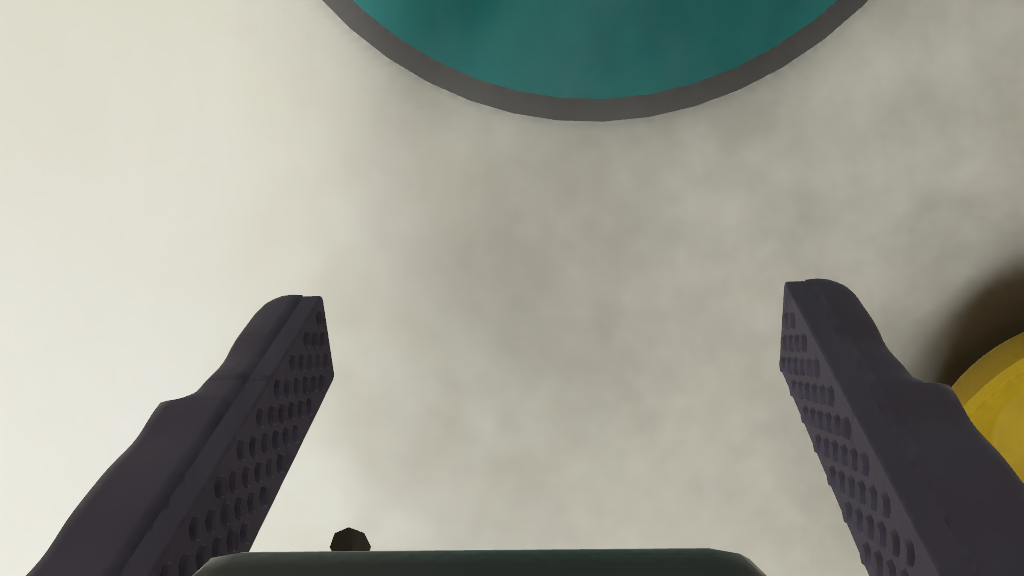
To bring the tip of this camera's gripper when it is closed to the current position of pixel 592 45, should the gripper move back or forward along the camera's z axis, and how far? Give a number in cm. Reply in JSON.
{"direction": "forward", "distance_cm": 6.8}

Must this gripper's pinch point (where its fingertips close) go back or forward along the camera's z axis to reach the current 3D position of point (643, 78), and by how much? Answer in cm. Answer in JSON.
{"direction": "forward", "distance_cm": 7.0}

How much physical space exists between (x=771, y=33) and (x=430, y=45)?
0.085 m

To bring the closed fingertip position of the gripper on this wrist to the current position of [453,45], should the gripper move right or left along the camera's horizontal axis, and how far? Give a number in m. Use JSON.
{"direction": "left", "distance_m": 0.022}

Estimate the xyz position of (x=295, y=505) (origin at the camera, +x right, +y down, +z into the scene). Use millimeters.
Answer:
(-72, 72, 312)

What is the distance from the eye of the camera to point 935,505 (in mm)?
102

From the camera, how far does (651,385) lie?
28.8 centimetres

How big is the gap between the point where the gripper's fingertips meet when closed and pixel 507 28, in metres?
0.099

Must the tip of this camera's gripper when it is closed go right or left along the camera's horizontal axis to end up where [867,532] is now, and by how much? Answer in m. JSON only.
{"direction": "right", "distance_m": 0.036}

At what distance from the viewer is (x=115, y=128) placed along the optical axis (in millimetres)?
264

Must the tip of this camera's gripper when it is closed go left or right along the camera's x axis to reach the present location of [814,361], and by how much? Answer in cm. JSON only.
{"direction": "right", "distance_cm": 3.8}

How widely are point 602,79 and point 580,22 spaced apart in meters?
0.015

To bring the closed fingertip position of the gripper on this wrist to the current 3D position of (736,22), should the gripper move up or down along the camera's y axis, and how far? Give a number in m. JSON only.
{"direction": "up", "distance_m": 0.073}

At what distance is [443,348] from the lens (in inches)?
11.27

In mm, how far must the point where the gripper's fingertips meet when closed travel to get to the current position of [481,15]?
101

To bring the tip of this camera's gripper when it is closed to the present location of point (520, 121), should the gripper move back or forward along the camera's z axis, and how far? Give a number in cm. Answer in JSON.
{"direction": "forward", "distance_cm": 8.9}

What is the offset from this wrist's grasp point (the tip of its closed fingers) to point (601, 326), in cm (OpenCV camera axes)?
(2.0, 0.4, 11.2)

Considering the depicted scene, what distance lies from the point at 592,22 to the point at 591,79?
14mm

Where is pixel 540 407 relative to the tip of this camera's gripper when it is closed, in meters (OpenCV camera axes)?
(0.002, 0.030, 0.124)

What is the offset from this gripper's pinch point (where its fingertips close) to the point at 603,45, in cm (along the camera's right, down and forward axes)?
(1.6, -6.8, 6.7)
